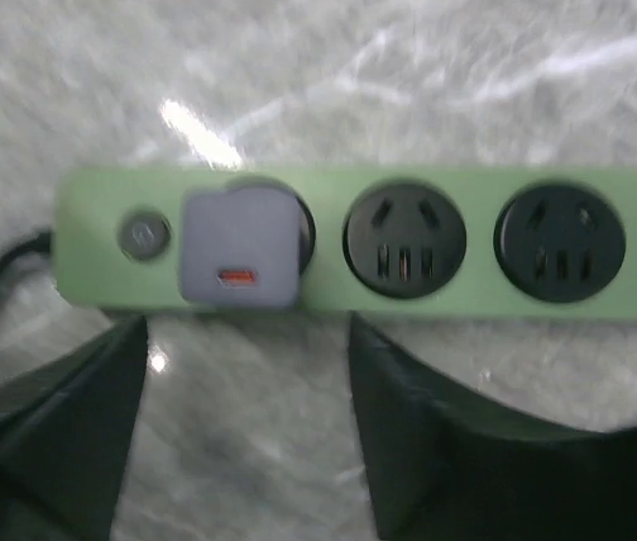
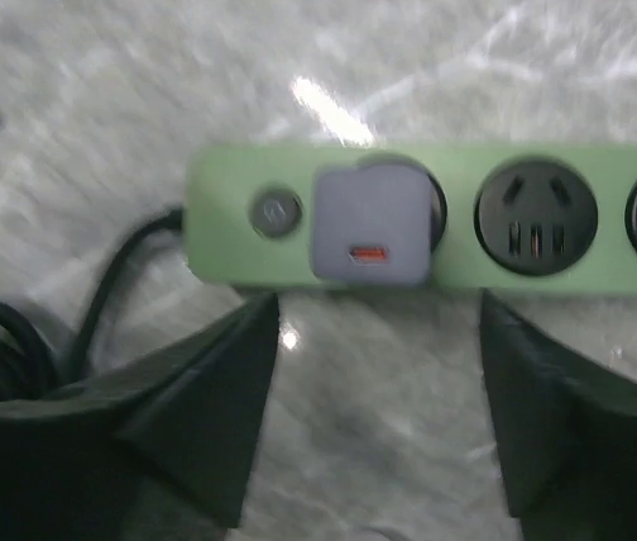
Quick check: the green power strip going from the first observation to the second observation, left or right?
right
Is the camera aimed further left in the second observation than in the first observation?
yes
